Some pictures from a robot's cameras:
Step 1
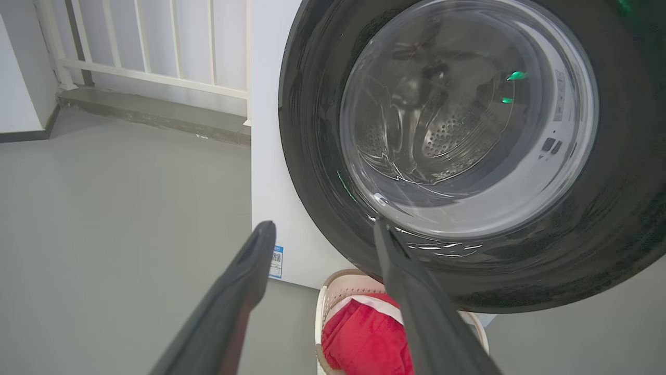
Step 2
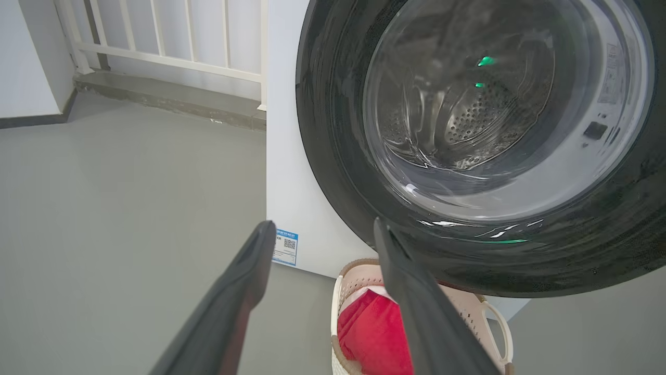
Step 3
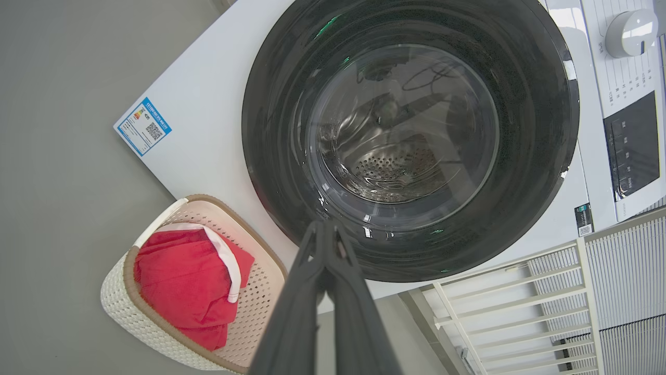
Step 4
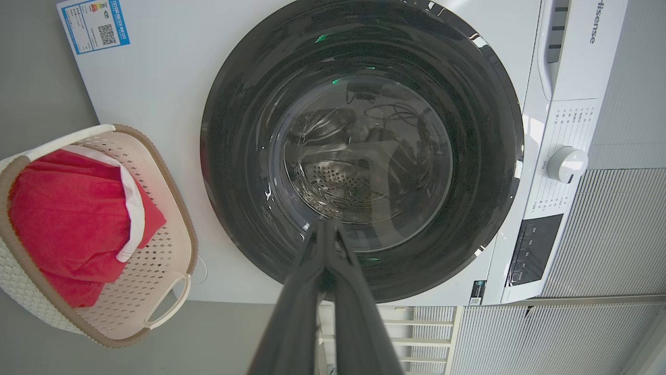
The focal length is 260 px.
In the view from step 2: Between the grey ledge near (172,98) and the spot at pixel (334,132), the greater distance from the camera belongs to the grey ledge near (172,98).
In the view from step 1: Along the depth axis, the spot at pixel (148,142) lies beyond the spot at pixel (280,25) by 60.0 cm.
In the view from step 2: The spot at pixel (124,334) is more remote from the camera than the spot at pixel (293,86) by 5.4 cm.
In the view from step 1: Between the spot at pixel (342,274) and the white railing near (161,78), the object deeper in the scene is the white railing near (161,78).
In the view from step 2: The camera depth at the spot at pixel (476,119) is 36.3 cm.
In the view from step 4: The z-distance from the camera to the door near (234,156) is 35.8 cm.
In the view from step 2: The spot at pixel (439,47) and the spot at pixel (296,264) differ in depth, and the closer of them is the spot at pixel (439,47).
